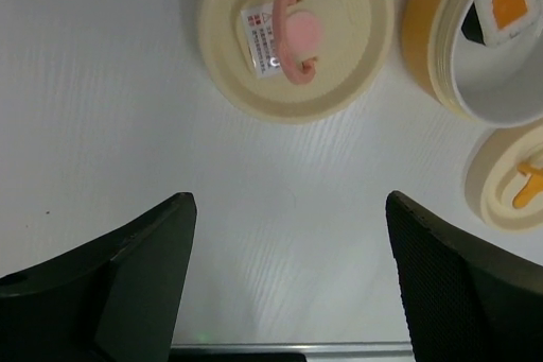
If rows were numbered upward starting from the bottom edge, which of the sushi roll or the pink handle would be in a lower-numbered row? the pink handle
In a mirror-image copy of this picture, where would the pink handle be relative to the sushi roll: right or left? right
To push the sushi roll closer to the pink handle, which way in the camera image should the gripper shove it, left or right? left
